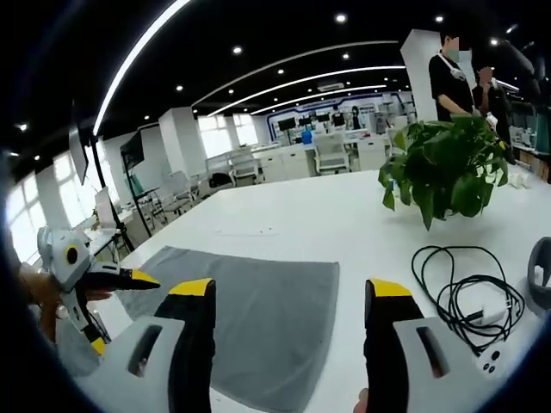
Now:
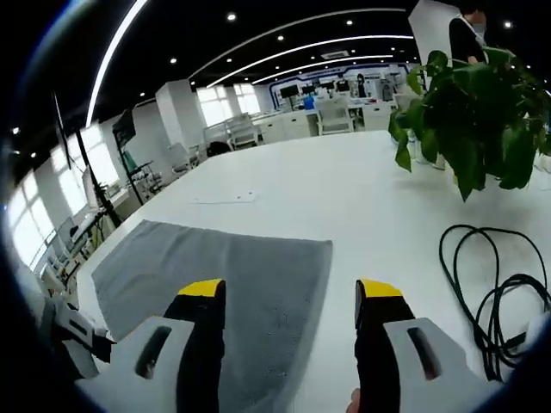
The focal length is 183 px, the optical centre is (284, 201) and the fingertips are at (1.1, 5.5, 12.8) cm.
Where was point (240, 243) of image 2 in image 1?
[267, 266]
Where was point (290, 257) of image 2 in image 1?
[310, 275]
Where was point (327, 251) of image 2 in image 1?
[336, 270]
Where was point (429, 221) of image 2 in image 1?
[405, 245]
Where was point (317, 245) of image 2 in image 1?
[328, 266]
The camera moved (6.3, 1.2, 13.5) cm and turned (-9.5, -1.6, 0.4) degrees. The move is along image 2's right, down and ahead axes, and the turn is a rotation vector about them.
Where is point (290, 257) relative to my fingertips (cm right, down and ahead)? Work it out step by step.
Match in image 1: (310, 275)
Lens distortion: too large to triangulate
Depth by eye ≈ 26.6 cm
Right of the camera ≈ 0.9 cm
Down from the camera ≈ 8.5 cm
From the fingertips = (right, down, depth) - fingertips = (0.9, 8.5, 26.6) - (1.1, 5.5, 12.8) = (-0.2, 3.0, 13.8) cm
Between the fingers? no
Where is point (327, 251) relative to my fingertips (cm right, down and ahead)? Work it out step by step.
Match in image 1: (336, 270)
Lens distortion: too large to triangulate
Depth by eye ≈ 25.7 cm
Right of the camera ≈ 6.3 cm
Down from the camera ≈ 7.4 cm
From the fingertips = (right, down, depth) - fingertips = (6.3, 7.4, 25.7) - (1.1, 5.5, 12.8) = (5.2, 1.9, 12.9) cm
Between the fingers? no
